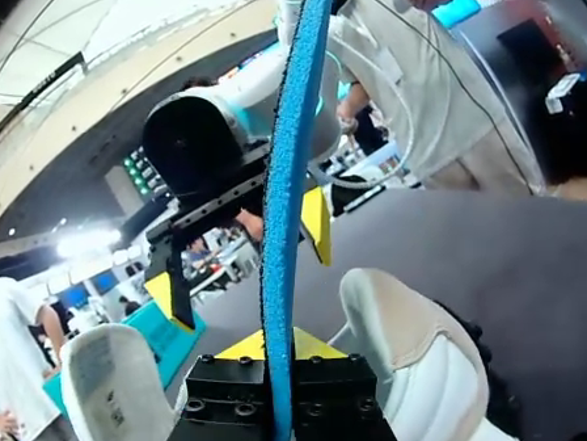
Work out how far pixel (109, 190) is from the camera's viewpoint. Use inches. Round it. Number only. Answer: 220
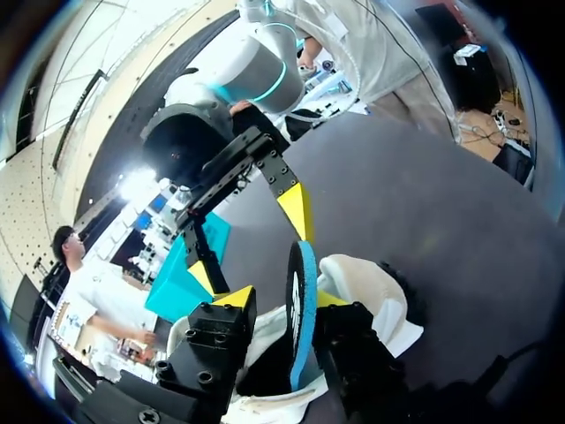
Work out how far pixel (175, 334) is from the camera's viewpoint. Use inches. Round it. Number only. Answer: 4
